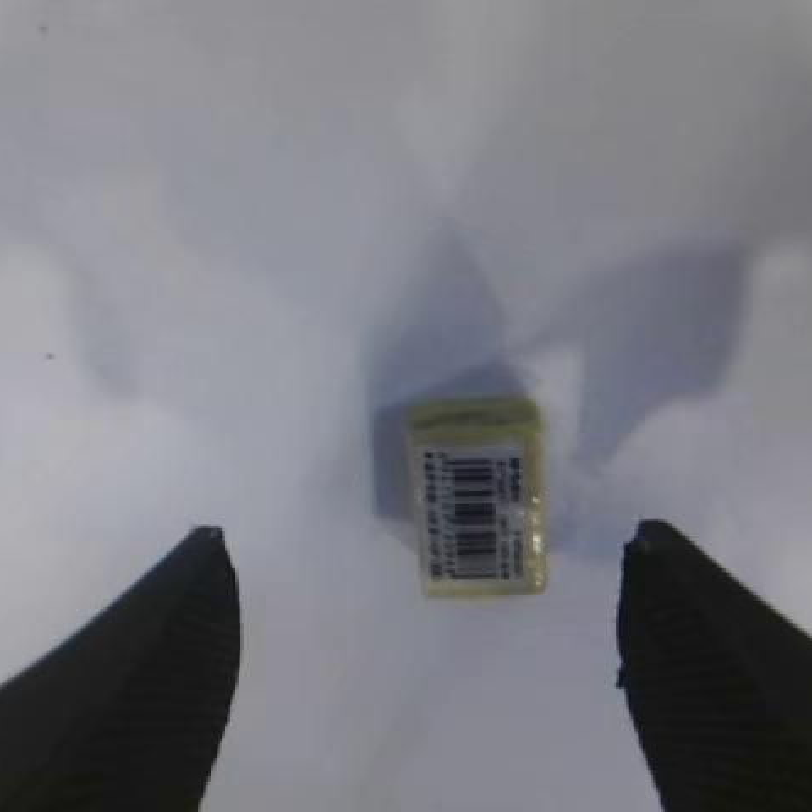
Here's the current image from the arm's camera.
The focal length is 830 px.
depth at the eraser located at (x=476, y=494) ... 13.6 cm
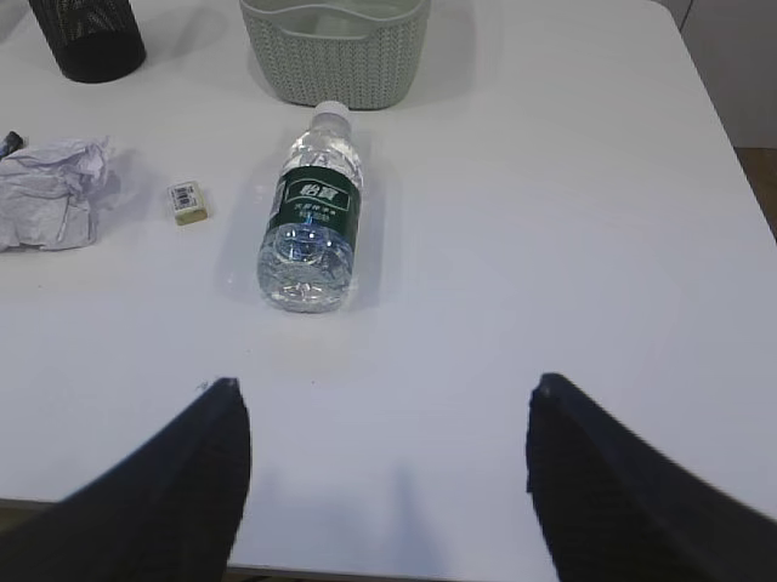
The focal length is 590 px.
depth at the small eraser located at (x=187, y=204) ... 44.2 cm
